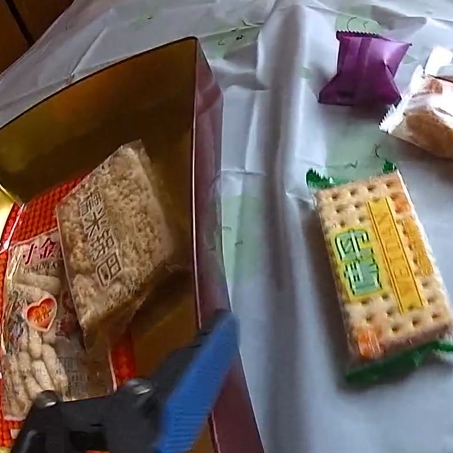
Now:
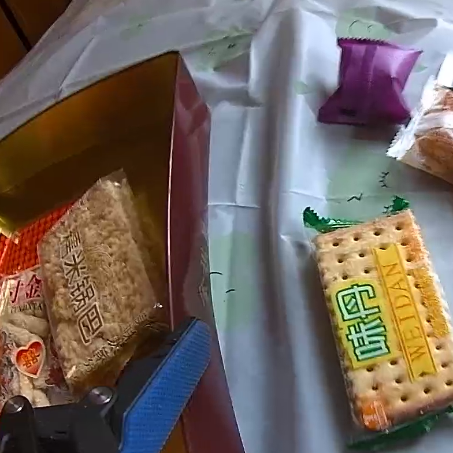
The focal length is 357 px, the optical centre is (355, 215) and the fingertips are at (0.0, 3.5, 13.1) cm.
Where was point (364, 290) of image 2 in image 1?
[359, 235]
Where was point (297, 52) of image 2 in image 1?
[301, 43]
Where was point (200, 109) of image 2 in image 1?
[214, 89]
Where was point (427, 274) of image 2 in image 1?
[413, 223]
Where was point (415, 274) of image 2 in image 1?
[403, 222]
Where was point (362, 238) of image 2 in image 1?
[357, 192]
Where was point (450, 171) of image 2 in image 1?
[434, 143]
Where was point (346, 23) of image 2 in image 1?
[344, 19]
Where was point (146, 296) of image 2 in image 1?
[165, 241]
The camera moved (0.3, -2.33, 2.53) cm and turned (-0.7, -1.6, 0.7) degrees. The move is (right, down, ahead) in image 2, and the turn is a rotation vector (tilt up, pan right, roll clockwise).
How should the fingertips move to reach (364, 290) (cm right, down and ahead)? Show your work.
Match in image 1: (359, 235)
Lens distortion: small
Without the rotation = (359, 235) rotated by (0.7, 1.6, -0.7) degrees = (369, 231)
Shift in y = 231 − 290 = -59 px
Pixels from centre = 231 − 215 = 16 px
Depth = (focal length × move down − pixels from centre × move ahead) ÷ shift = (357 × (-2.33) − 16 × 2.53) ÷ (-59) = (-831.81 − 40.48) ÷ (-59) = -872.29 ÷ (-59) = 14.8 cm
Right of the camera = (x − centre x) × depth ÷ focal length = (364 − 355) × 14.8 ÷ 357 = 0.4 cm
Down from the camera = (y − centre y) × depth ÷ focal length = (290 − 215) × 14.8 ÷ 357 = 3.1 cm
Offset = (right, down, depth) − fingertips = (0.4, 3.1, 14.8) − (0.0, 3.5, 13.1) = (0.4, -0.4, 1.7) cm
Between the fingers? no
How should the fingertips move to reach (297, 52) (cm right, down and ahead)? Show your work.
Match in image 1: (301, 43)
Lens distortion: too large to triangulate
Estimated depth ≈ 22.2 cm
Right of the camera ≈ -3.9 cm
Down from the camera ≈ -11.0 cm
Offset = (right, down, depth) − fingertips = (-3.9, -11.0, 22.2) − (0.0, 3.5, 13.1) = (-3.9, -14.5, 9.1) cm
Between the fingers? no
